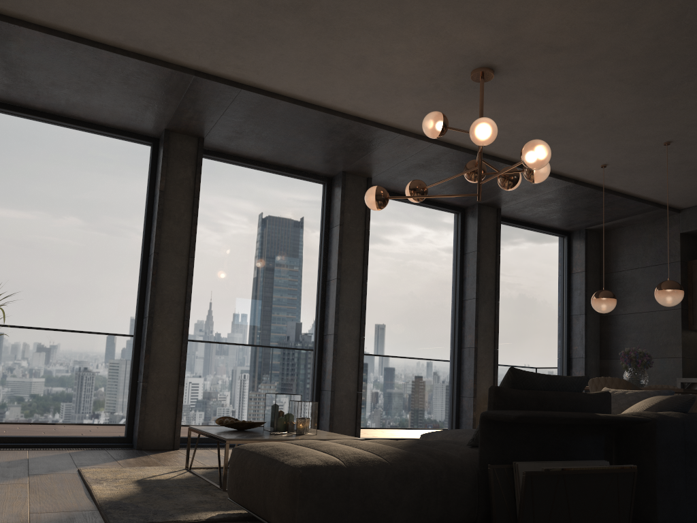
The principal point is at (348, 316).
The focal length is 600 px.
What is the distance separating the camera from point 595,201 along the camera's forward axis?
284 inches

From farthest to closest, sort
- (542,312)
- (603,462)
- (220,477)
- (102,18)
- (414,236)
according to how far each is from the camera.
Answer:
(542,312)
(414,236)
(102,18)
(220,477)
(603,462)

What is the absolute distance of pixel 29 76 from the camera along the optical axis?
4845mm

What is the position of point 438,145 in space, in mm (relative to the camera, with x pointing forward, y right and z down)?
(5802, 864, -1652)

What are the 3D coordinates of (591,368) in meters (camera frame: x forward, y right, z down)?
(8.26, 3.35, 0.72)

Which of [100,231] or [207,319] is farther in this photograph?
[207,319]

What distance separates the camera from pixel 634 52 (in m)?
4.19

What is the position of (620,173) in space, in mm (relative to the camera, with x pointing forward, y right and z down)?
(6417, 2903, -1529)

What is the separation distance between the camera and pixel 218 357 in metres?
6.10

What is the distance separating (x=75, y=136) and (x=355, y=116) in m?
2.63

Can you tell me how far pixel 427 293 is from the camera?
739 centimetres

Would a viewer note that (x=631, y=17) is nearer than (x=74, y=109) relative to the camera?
Yes

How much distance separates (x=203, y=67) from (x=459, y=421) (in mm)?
4916

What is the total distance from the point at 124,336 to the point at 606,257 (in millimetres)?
6427

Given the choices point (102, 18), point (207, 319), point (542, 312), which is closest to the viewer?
point (102, 18)

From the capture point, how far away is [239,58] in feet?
14.8

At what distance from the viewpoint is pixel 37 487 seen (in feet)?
11.1

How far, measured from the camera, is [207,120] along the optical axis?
5508 millimetres

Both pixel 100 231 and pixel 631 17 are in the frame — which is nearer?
pixel 631 17

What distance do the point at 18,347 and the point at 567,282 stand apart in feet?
22.5

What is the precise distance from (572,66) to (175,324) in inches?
157

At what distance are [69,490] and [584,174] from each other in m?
5.76

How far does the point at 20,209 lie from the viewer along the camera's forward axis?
17.6 ft
